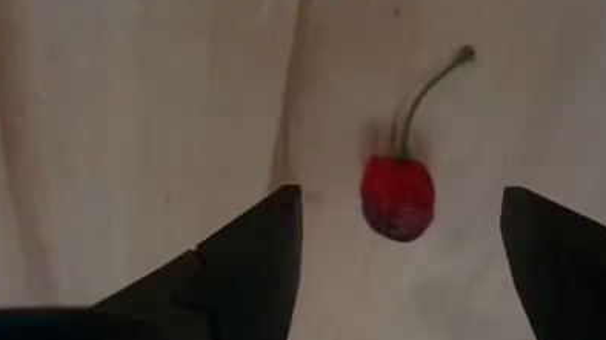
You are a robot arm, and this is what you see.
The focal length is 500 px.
What's the approach distance from the fingertips to the small red cherry located at <396, 183>?
Answer:
23 mm.
Which way is the green stem located at <465, 54> from the fingertips, left or right, and how far?
Answer:
Right: 18 mm.
In the picture from the camera on the wrist, what's the up/down difference between the green stem located at <465, 54> and the gripper's direction line?
Answer:
Up: 29 mm.
How far forward is the green stem located at <465, 54>, measured from the fingertips along where the gripper points?
Answer:
32 mm.
